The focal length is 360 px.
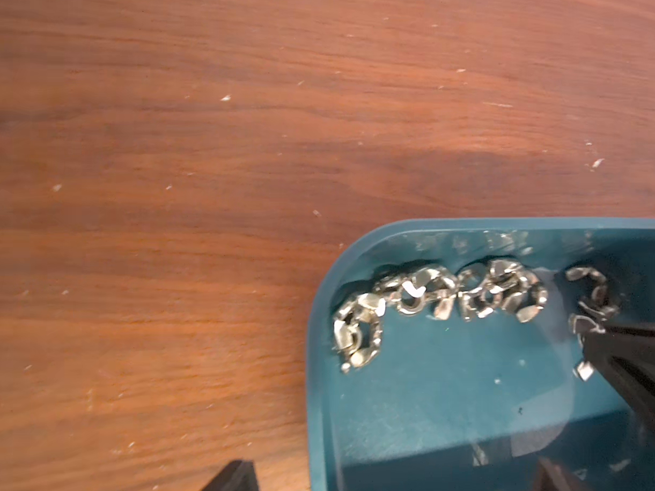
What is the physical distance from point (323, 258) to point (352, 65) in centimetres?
11.8

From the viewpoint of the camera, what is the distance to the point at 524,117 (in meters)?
0.251

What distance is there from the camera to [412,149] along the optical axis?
0.233 m

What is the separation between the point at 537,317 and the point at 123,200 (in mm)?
252

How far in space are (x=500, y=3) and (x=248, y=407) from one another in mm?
312

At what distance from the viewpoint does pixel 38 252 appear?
0.198 m

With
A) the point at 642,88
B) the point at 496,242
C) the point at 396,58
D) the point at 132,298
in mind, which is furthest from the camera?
the point at 642,88

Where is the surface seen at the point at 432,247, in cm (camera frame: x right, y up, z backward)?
(5.4, -0.2, -17.7)

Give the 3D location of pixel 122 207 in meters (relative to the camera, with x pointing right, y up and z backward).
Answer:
(-0.101, 0.017, -0.206)

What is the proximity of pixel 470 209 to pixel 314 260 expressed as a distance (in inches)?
4.30

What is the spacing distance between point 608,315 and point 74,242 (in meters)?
0.320

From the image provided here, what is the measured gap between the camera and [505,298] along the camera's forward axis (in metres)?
0.215

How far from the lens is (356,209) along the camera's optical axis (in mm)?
221

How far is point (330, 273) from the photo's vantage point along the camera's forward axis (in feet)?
0.477

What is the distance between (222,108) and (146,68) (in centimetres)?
4.1

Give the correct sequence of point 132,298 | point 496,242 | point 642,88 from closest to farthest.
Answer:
point 496,242, point 132,298, point 642,88

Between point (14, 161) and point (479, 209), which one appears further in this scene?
point (479, 209)

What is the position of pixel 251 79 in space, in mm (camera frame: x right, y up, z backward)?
(-41, 89, -226)

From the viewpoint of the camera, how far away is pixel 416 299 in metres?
0.207

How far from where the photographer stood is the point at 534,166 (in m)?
0.245

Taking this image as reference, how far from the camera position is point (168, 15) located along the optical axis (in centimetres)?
22.5

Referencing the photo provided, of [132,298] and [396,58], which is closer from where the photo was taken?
[132,298]

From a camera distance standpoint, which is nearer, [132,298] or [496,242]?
[496,242]
